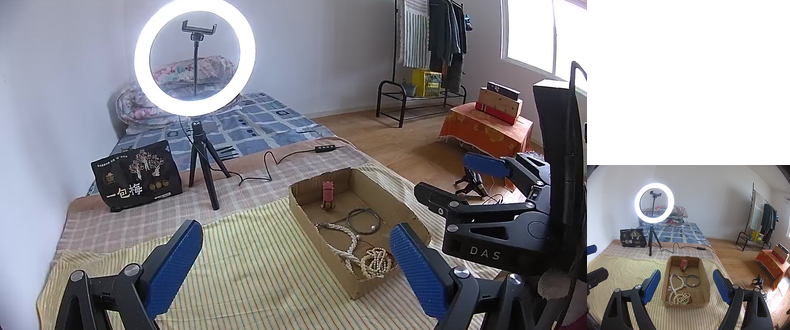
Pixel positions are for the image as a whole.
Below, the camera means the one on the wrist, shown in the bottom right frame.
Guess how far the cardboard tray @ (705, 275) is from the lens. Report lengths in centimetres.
34.1 centimetres
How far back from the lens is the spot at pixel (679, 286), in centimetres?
33.0 centimetres
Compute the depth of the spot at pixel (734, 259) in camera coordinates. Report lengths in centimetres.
120.3 centimetres
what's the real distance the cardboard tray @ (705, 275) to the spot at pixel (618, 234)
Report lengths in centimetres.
92.1 centimetres
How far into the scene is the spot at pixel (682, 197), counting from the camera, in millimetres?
1428 millimetres
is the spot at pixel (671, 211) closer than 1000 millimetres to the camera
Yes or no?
yes
